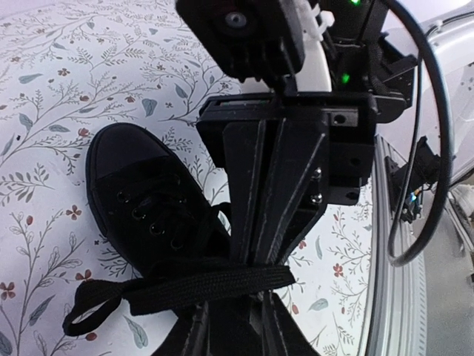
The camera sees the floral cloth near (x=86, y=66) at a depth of 27 cm.
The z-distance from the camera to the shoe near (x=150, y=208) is 16 cm.
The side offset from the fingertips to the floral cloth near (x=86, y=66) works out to 20 cm left.
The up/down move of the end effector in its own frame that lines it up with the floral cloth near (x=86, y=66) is 10 cm up.
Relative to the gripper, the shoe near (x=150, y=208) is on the left.
